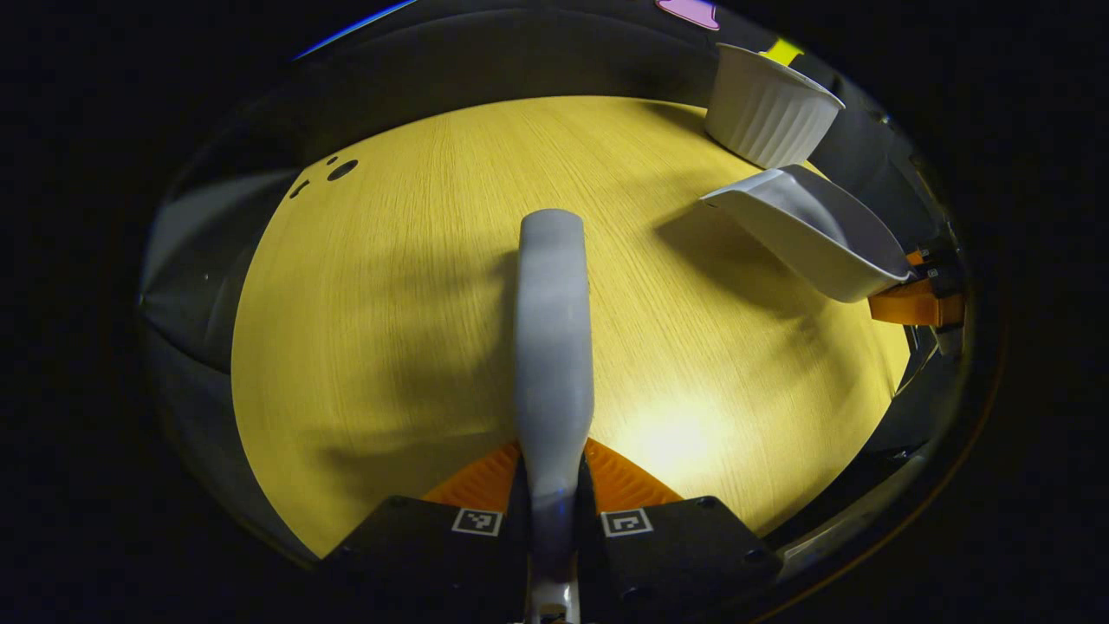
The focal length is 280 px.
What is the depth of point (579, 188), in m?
0.23
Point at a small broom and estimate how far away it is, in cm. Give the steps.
Location: (554, 347)
Endpoints: (516, 416), (592, 416)
Size in the image = 592 − 516 = 76 px
True size ≈ 3.3 cm
Depth = focal length × true size ÷ size in the image = 280 × 3.3 ÷ 76 = 12.2 cm
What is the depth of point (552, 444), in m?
0.11
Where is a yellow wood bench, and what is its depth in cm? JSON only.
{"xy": [416, 303], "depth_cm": 18.1}
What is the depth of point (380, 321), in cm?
17.5
